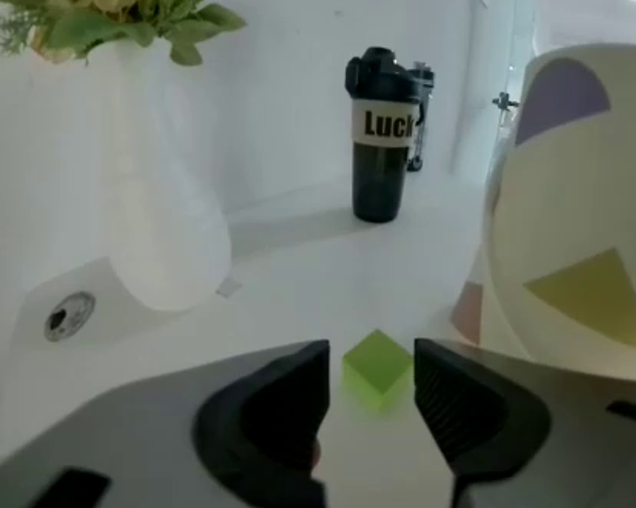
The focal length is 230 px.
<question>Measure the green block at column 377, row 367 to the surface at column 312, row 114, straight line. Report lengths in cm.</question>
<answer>about 38.1 centimetres</answer>
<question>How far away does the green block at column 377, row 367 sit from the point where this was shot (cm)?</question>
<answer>about 11.7 centimetres</answer>
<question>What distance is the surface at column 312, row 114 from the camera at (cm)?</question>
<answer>about 35.2 centimetres</answer>
